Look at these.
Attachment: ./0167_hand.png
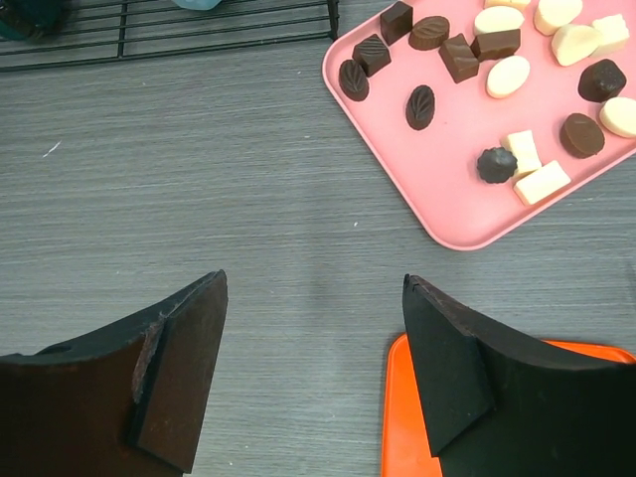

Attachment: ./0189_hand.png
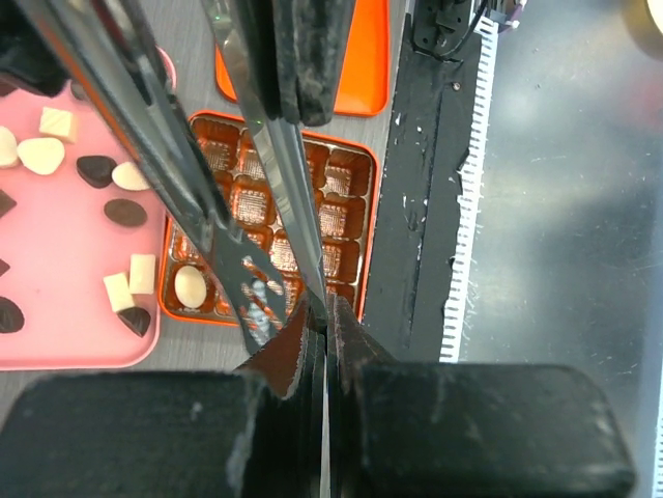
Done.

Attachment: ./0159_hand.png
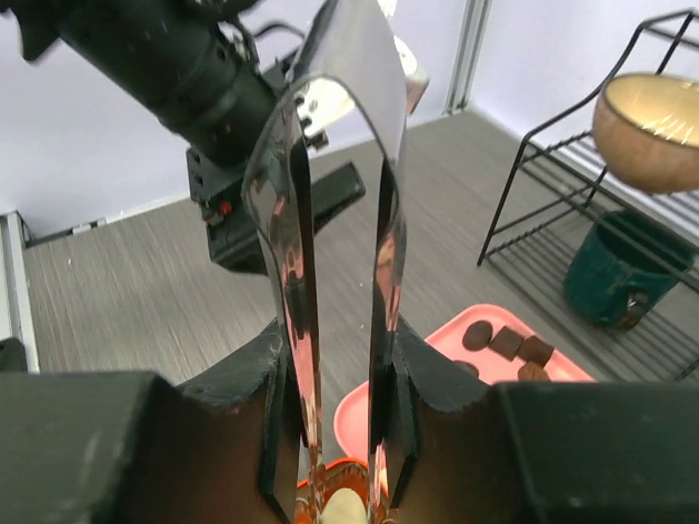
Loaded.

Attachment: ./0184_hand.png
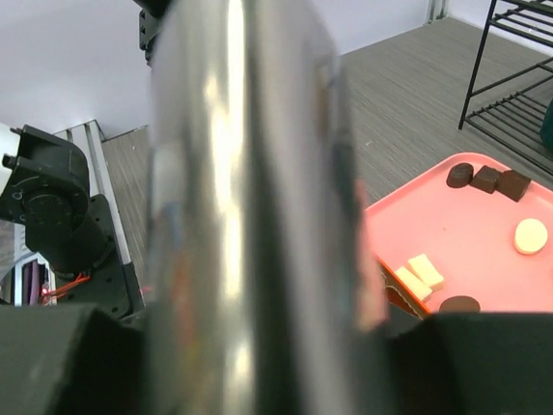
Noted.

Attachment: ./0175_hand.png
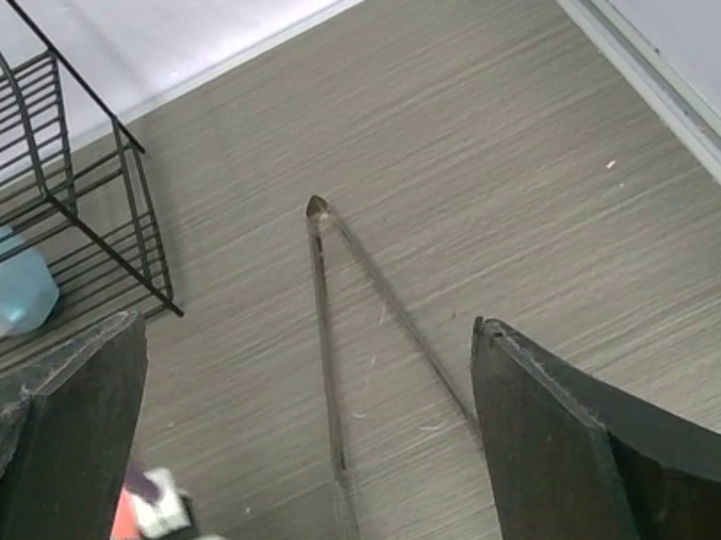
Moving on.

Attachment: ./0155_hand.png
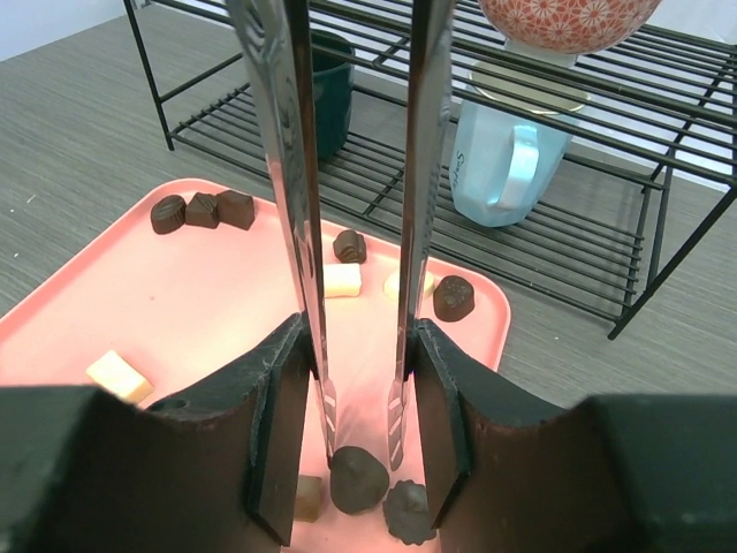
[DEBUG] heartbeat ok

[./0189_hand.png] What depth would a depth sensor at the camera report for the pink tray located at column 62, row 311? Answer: 36.3 centimeters
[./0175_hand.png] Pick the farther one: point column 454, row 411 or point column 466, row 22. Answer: Point column 466, row 22
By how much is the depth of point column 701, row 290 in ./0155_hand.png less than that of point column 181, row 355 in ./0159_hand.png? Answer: 6.0 centimeters
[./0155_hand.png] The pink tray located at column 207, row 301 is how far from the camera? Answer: 32.0 centimeters
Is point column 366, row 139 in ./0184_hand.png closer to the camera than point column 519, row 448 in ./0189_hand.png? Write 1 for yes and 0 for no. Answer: 0
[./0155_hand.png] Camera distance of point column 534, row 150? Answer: 26.8 centimeters
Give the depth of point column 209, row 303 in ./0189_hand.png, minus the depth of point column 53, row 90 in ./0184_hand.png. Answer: -20.9 centimeters
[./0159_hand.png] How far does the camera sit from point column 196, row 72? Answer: 20.1 centimeters
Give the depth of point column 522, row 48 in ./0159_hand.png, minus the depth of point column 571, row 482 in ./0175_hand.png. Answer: 58.0 centimeters
